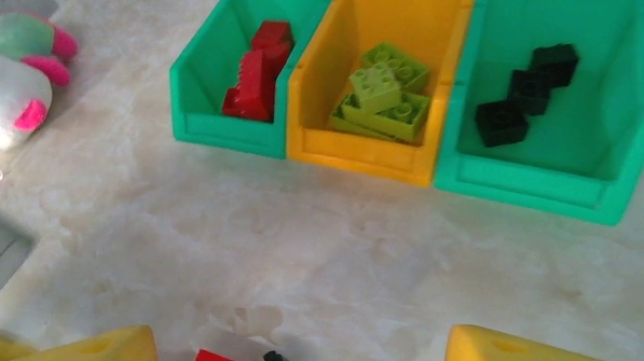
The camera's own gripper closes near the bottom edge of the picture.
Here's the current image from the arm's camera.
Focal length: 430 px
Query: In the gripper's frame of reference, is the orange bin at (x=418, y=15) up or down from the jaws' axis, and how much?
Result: The gripper's vertical error to the orange bin at (x=418, y=15), expressed in its own frame, is 4.5 cm up.
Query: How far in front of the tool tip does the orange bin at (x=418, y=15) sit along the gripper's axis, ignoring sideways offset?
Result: Along the gripper's pointing direction, the orange bin at (x=418, y=15) lies ahead of the fingertips by 35.0 cm.
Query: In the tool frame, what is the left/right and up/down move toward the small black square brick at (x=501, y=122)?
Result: The in-plane displacement from the gripper axis to the small black square brick at (x=501, y=122) amounts to 16.3 cm to the right and 2.8 cm down.
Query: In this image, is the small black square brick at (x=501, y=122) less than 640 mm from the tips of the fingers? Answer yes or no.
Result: Yes
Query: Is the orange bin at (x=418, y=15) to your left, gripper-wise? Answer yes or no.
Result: No
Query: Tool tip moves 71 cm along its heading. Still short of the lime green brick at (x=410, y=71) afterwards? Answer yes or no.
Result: No
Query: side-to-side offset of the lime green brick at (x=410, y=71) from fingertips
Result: The lateral offset of the lime green brick at (x=410, y=71) from the gripper fingertips is 10.4 cm to the right.
